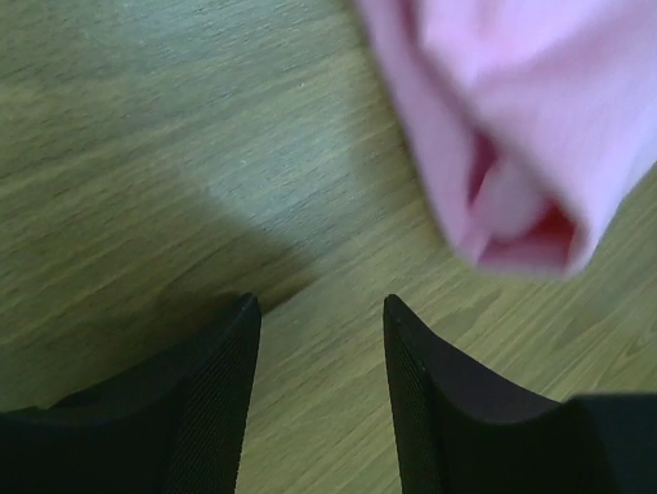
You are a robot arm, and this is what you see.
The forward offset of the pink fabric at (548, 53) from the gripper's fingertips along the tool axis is 2.9 in.
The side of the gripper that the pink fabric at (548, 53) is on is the right.
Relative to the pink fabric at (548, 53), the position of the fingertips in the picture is lower.
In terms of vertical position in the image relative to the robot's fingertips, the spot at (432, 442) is further down.
